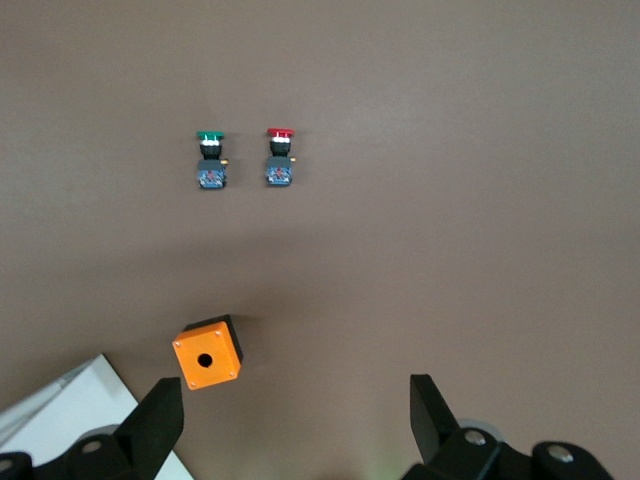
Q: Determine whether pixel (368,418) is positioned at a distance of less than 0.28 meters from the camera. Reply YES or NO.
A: NO
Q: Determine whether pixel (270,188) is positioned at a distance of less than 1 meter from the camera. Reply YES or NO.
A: YES
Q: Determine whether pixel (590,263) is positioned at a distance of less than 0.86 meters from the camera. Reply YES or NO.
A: YES
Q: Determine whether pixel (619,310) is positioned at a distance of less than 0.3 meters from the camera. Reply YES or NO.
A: NO
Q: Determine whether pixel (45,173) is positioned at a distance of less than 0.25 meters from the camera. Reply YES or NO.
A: NO
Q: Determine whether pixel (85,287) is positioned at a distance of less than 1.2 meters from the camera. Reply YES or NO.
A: YES
